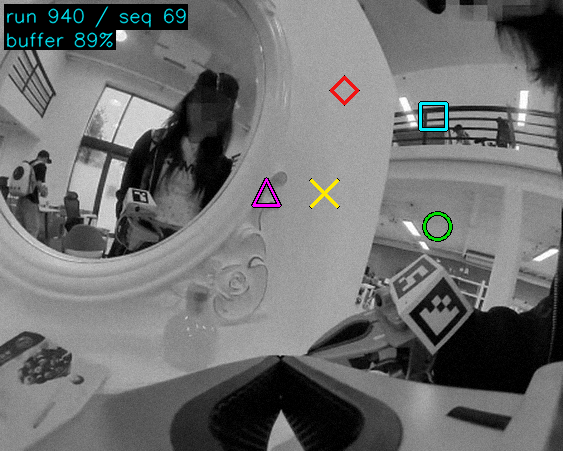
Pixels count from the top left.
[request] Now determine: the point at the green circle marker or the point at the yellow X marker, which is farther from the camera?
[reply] point at the green circle marker
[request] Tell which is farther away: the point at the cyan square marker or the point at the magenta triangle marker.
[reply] point at the cyan square marker
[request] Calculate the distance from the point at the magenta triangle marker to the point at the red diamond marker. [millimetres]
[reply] 448
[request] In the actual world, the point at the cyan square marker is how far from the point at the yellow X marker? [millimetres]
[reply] 3465
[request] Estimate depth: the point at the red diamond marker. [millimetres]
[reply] 524
